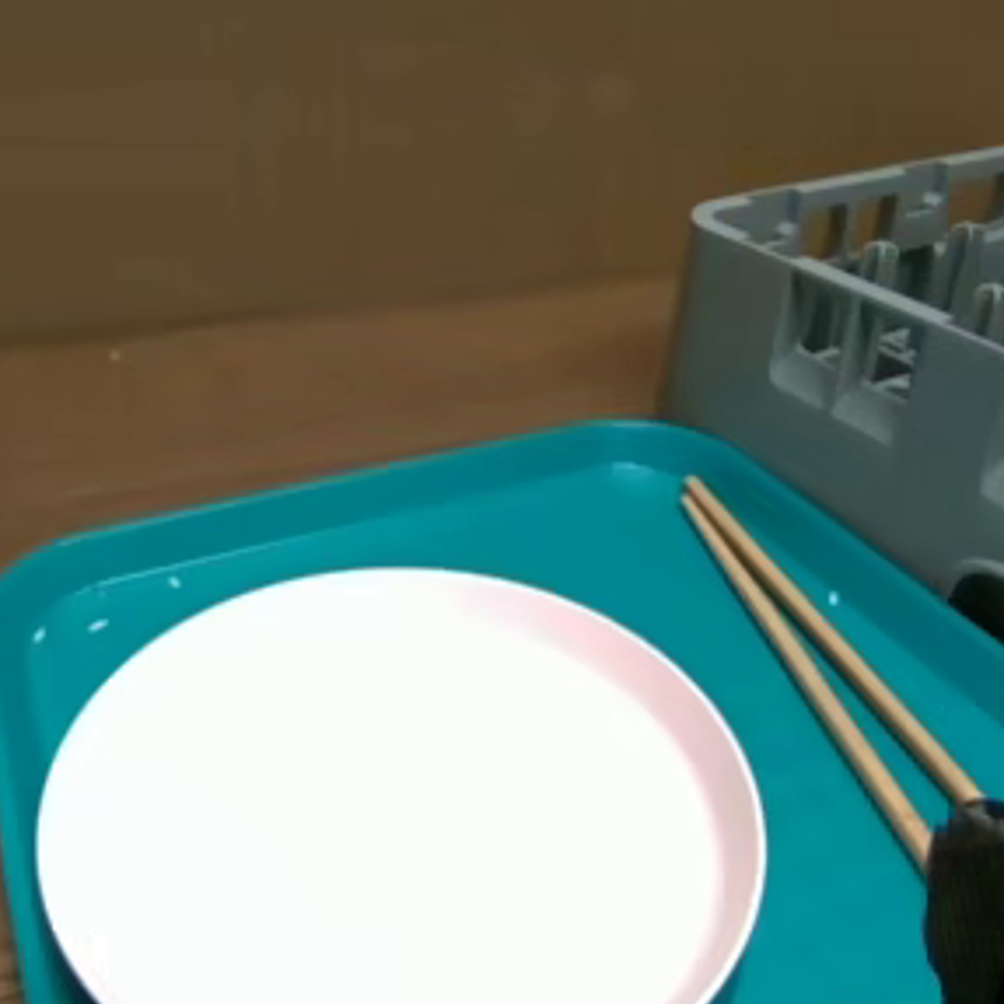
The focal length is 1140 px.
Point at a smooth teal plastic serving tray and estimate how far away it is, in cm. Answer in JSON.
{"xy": [540, 508], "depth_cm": 45.3}
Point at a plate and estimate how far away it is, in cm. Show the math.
Position in the image: (400, 806)
Edges: (40, 820), (760, 820)
Apparent span = 760 - 40 = 720 px
Physical span: about 18.3 cm
Distance from the camera = focal length * physical span / apparent span = 1140 * 18.3 / 720 = 29.0 cm
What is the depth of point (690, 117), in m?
0.64
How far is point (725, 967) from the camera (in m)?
0.25
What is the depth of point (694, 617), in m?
0.39
